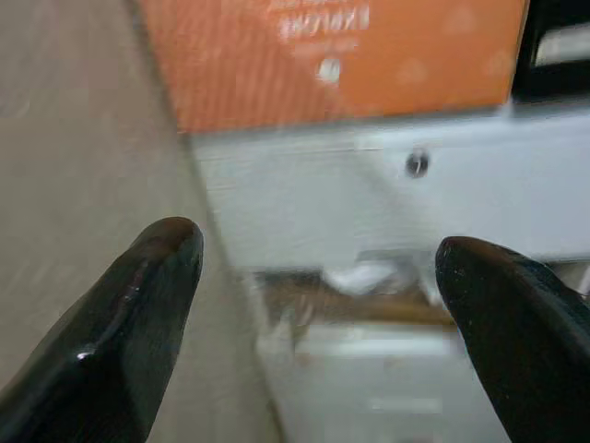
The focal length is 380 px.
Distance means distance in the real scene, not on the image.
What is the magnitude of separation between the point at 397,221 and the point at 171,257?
338 millimetres

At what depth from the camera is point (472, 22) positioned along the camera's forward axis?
270 mm

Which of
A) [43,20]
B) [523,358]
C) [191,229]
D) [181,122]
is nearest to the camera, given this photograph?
[523,358]

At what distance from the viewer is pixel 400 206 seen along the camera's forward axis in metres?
0.376

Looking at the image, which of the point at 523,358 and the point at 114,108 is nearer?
the point at 523,358

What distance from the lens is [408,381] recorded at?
53.7cm

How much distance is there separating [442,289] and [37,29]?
233mm

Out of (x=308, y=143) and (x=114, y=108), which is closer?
(x=114, y=108)

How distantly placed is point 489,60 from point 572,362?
28.9cm

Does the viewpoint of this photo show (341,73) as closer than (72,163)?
No

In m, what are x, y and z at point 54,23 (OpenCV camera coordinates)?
(-0.134, -0.110, 0.208)

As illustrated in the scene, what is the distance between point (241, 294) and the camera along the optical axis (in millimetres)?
472

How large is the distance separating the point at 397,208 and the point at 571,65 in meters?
0.177

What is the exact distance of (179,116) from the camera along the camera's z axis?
1.105ft

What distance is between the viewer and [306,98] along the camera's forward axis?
31.7cm

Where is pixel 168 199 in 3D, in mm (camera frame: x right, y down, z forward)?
(-107, -19, 313)

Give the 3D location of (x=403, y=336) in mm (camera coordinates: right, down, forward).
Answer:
(138, 148, 485)

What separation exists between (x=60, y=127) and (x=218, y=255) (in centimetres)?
22.5

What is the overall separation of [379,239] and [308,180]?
10.6 cm

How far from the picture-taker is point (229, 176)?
37.3 centimetres

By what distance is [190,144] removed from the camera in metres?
0.356

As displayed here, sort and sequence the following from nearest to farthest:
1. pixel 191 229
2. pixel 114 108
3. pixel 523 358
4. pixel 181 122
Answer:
pixel 523 358 < pixel 191 229 < pixel 114 108 < pixel 181 122

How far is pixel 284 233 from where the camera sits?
1.350 feet
